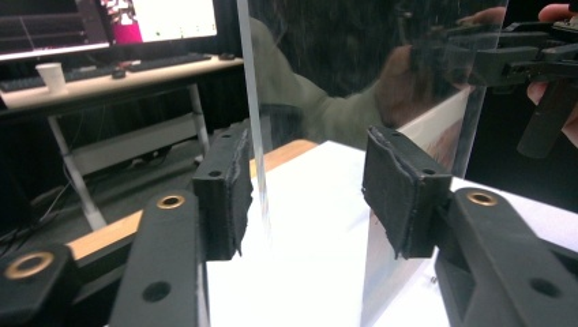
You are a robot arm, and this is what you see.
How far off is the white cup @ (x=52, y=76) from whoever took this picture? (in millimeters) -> 1073 millimeters
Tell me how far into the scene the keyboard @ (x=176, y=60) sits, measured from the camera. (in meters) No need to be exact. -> 1.57 meters
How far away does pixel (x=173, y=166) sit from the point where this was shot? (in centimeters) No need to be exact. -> 213 centimeters
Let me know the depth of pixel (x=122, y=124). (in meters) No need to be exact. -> 1.92 meters
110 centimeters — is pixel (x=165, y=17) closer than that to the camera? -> no
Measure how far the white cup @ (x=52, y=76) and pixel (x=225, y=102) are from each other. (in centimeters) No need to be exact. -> 159 centimeters
